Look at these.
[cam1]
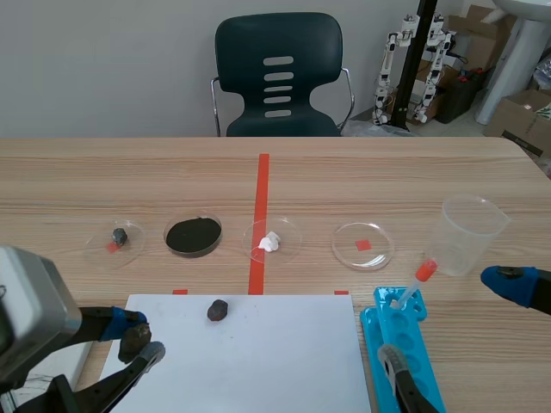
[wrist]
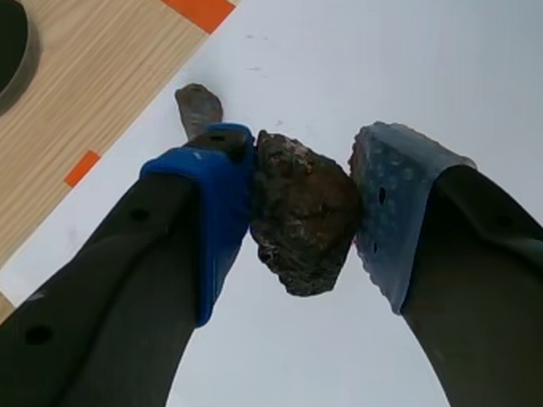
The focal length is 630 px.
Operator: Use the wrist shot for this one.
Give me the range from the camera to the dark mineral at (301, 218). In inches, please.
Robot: From the lens, the dark mineral at (301, 218) is about 5.5 inches away.
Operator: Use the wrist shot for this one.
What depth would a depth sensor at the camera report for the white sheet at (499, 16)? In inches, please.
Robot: The picture puts the white sheet at (499, 16) at a depth of 11.1 inches.
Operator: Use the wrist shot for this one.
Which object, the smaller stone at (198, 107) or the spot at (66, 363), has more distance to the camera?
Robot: In terms of distance to the camera, between the smaller stone at (198, 107) and the spot at (66, 363) the larger belongs to the smaller stone at (198, 107).
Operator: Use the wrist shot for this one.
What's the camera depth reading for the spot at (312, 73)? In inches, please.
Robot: The camera is separated from the spot at (312, 73) by 11.5 inches.
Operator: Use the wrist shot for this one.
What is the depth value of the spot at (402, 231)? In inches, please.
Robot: The spot at (402, 231) lies at roughly 5.0 inches from the camera.
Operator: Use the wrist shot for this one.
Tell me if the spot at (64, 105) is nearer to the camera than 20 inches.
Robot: yes
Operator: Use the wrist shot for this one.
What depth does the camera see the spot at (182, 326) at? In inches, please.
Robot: The spot at (182, 326) lies at roughly 4.6 inches from the camera.
